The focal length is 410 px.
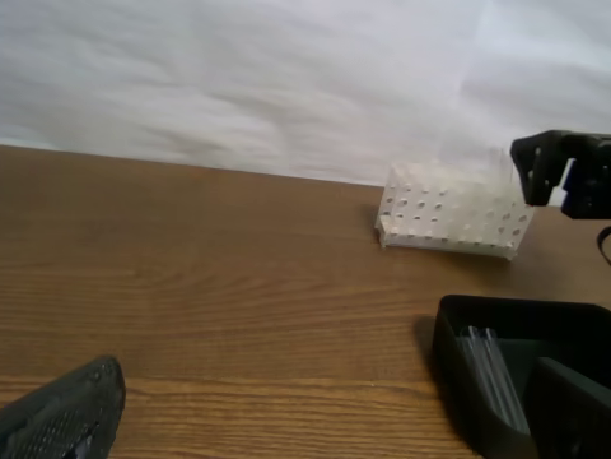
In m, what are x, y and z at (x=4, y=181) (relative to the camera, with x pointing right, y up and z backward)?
(-0.362, 0.058, -0.506)

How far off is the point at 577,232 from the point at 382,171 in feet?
1.06

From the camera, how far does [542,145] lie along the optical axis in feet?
1.12

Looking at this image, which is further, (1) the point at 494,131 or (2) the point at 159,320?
(1) the point at 494,131

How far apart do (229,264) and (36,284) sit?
0.17 m

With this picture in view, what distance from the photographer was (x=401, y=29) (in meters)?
0.55

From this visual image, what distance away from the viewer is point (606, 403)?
69 mm

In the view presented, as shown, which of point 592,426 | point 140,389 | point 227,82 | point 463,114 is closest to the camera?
point 592,426

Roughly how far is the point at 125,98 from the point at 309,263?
0.35 m

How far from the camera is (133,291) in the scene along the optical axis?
37.6 cm

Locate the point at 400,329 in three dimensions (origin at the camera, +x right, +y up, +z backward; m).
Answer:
(0.089, -0.093, -0.380)

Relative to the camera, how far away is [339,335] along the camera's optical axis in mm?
363

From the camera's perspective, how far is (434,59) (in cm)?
57.4

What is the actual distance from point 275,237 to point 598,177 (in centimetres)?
32.3

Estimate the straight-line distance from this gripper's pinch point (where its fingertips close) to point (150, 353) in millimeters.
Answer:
260

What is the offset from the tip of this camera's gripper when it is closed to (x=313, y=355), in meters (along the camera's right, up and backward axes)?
(0.003, -0.067, -0.243)

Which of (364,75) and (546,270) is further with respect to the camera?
(364,75)

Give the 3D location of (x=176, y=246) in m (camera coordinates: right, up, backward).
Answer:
(-0.137, -0.018, -0.444)

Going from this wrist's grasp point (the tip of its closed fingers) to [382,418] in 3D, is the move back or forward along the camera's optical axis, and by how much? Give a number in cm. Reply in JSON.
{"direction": "forward", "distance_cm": 19.9}

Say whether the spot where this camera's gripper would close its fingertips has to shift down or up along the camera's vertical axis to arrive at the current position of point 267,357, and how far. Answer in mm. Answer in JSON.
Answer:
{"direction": "down", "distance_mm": 66}

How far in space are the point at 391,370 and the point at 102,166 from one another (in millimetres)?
478

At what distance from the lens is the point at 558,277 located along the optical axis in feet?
1.65

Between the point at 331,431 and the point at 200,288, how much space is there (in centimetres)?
18.0

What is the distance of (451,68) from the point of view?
1.909ft

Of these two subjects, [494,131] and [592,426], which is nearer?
[592,426]

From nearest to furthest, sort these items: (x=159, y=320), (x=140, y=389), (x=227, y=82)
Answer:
(x=140, y=389)
(x=159, y=320)
(x=227, y=82)

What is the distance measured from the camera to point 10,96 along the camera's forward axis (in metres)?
0.56
